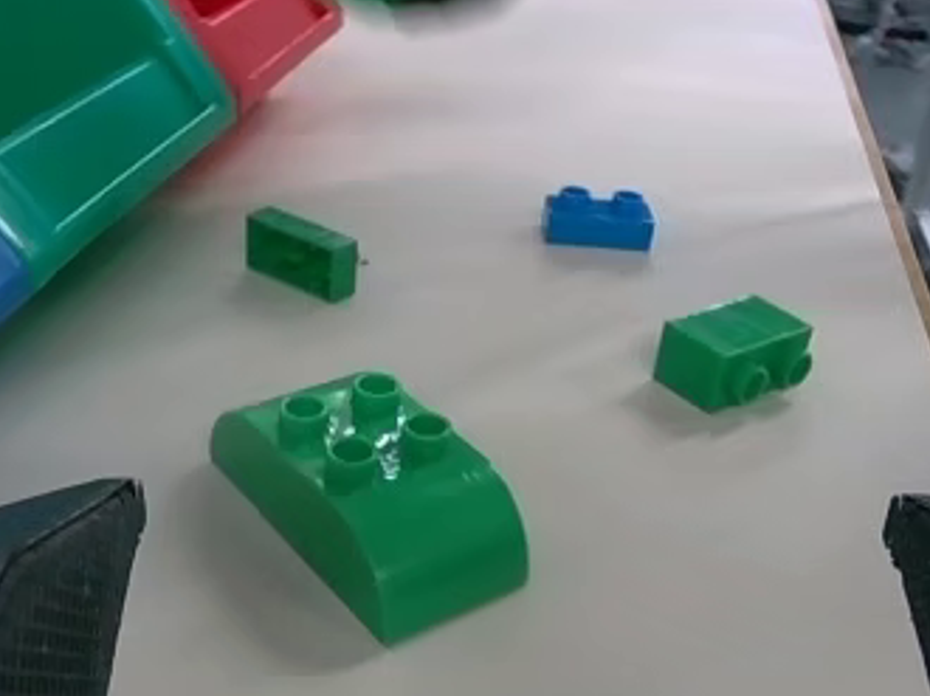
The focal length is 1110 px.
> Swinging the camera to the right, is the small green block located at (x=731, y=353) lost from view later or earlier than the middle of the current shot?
later
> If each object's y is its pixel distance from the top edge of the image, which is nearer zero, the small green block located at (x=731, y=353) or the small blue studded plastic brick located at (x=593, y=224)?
the small blue studded plastic brick
